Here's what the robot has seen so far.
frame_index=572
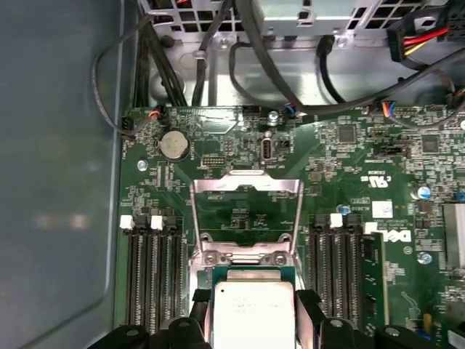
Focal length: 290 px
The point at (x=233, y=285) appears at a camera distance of 6 inches.
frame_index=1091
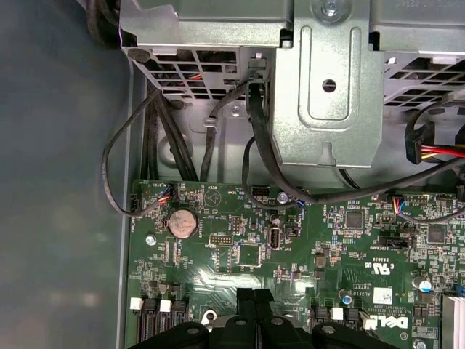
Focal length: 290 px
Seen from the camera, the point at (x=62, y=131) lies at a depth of 5 inches.
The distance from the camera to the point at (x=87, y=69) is 6 inches.
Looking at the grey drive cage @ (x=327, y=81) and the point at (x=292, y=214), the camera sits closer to the grey drive cage @ (x=327, y=81).
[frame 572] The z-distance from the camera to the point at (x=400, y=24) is 7 inches.
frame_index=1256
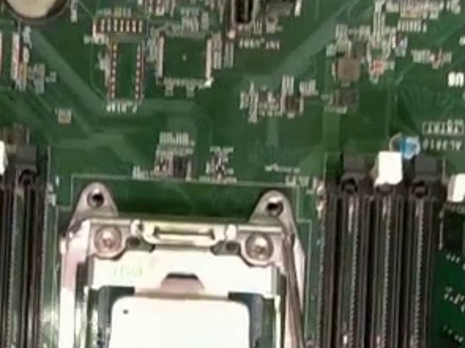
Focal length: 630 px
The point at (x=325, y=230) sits 8 inches from the camera.
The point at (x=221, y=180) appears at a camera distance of 8 inches.
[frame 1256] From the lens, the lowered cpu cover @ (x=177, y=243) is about 8 inches away.
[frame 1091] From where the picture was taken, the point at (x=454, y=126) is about 9 inches away.
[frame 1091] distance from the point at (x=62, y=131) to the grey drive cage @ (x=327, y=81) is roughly 5 inches
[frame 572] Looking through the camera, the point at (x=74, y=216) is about 6 inches away.
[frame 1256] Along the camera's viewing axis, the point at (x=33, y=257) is 8 inches out.
